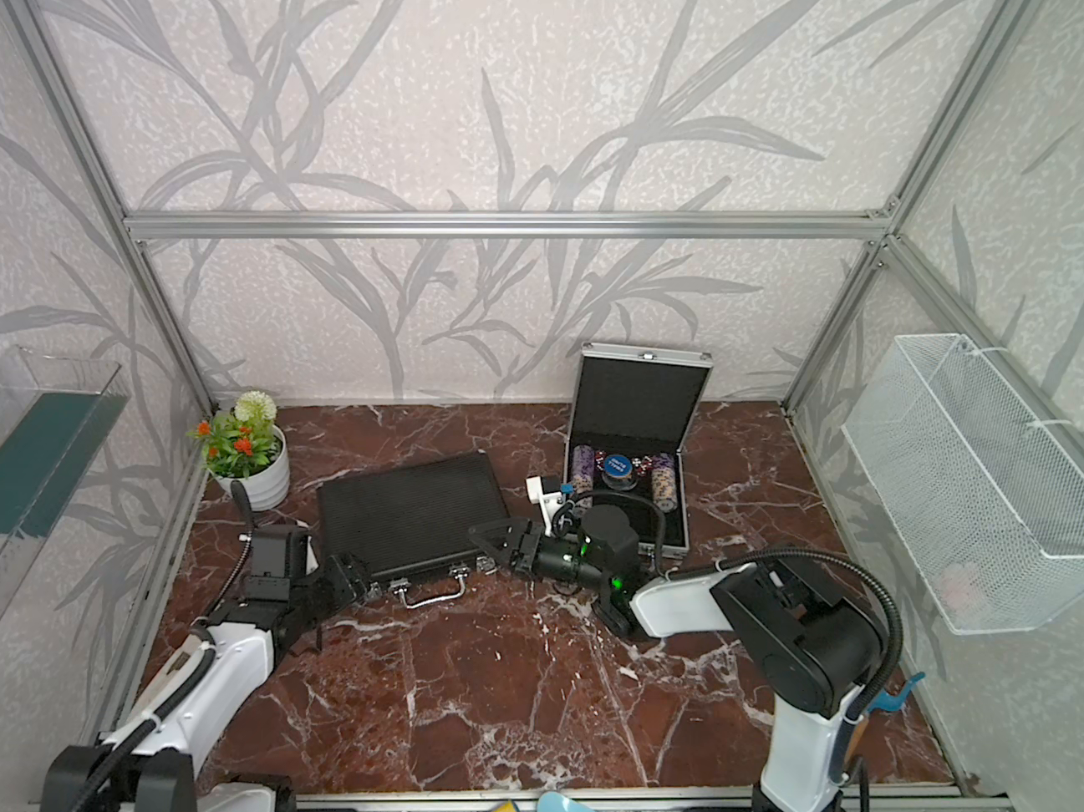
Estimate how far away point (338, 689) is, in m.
0.872
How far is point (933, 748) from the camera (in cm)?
83.2
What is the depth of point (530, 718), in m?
0.849
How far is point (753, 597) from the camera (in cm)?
53.5
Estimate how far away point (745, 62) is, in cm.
81.3
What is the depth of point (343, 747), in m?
0.825
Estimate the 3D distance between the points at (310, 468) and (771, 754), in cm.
84.0
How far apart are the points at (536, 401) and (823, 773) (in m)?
0.813
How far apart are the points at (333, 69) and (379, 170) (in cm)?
14.1
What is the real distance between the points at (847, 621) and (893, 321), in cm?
68.4
